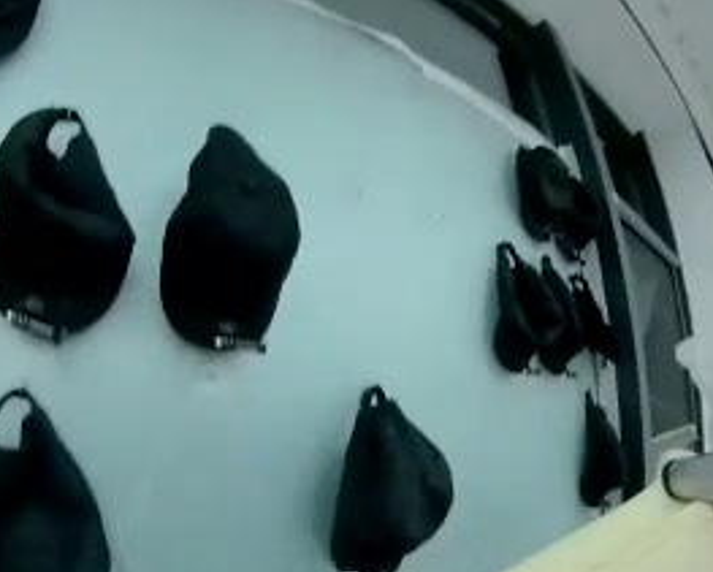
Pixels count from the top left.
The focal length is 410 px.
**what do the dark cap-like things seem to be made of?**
fabric, by the look of it

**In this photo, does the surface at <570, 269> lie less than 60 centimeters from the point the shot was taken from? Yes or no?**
no

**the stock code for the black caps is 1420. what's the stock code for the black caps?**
1420

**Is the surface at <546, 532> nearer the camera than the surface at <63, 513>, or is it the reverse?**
the surface at <63, 513>

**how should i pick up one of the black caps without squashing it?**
grip it gently by the edge or the strap so it keeps its shape.

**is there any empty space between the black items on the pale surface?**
yes, plenty

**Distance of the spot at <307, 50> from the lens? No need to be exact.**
71 centimeters

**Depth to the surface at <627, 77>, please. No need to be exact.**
163 centimeters

